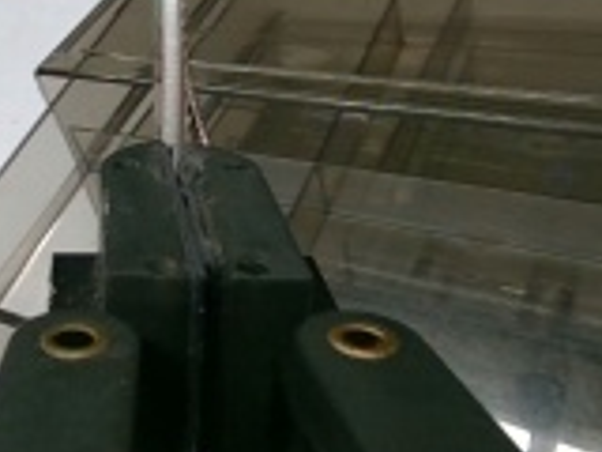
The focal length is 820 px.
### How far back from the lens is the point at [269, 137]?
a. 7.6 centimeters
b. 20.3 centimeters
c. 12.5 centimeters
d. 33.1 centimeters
b

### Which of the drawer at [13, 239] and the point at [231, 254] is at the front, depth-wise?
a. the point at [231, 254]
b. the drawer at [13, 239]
a

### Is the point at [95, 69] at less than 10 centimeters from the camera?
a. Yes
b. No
b

